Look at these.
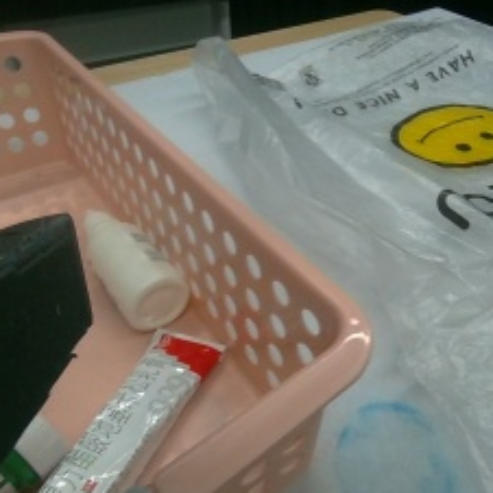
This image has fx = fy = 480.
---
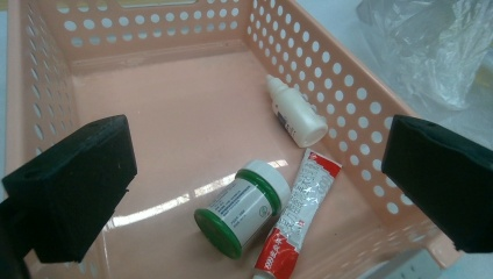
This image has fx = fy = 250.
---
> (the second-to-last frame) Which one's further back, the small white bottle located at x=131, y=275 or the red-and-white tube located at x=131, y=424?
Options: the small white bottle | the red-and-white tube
the small white bottle
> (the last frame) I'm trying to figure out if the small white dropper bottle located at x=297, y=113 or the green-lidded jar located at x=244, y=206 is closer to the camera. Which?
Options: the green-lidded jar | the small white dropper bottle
the green-lidded jar
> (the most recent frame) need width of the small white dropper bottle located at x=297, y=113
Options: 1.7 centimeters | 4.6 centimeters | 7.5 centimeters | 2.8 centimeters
2.8 centimeters
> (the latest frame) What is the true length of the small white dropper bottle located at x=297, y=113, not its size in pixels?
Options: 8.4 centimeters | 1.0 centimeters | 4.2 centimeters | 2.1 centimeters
8.4 centimeters
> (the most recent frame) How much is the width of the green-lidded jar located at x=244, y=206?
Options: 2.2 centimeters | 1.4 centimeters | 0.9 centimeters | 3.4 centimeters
3.4 centimeters
